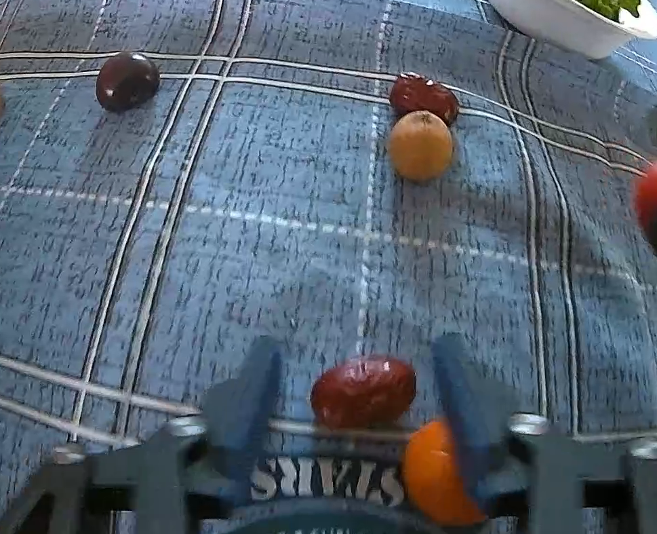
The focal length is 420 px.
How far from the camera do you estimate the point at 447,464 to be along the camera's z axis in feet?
0.32

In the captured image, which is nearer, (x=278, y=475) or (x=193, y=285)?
(x=278, y=475)

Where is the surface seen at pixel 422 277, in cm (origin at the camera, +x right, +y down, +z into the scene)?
(3.3, 0.4, 14.6)

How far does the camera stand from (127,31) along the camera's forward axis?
0.18 metres

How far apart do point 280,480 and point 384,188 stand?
0.11 meters

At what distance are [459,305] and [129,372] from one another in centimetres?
11.4

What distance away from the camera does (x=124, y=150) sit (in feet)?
0.50

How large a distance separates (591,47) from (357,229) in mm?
198

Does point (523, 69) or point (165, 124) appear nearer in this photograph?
point (165, 124)

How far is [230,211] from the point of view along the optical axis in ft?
0.48

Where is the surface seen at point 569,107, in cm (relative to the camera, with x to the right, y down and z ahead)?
(13.6, -8.9, 19.6)

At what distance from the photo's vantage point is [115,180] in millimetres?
147

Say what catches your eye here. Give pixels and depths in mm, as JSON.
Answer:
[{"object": "yellowish-brown round fruit", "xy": [421, 146], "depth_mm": 149}, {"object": "red jujube", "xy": [363, 391], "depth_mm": 113}, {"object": "orange", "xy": [438, 475], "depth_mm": 99}, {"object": "dark plum", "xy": [127, 81], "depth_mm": 149}, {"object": "blue plaid tablecloth", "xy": [275, 214], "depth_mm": 150}]

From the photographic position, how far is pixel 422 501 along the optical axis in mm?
103

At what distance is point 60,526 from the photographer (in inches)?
2.05

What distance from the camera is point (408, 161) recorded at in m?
0.15

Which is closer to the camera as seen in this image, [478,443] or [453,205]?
[478,443]

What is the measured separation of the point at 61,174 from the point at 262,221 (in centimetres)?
9.1
